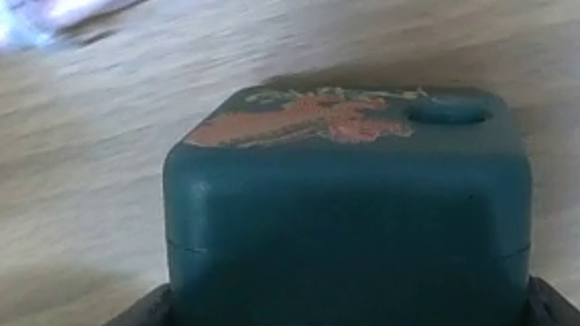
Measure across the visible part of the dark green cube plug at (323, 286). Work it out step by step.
True size ≈ 5.5 cm
Endpoints: (171, 286), (526, 286)
Size in the image = 526 - 171 = 355 px
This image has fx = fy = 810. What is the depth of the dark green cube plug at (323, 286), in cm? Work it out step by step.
Depth = focal length × true size / size in the image = 810 × 5.5 / 355 = 12.5 cm
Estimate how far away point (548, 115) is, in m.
0.174
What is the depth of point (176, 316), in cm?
13.1
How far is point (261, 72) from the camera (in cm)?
17.5
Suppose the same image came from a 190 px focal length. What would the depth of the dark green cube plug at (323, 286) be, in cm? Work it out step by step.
Depth = focal length × true size / size in the image = 190 × 5.5 / 355 = 2.9 cm
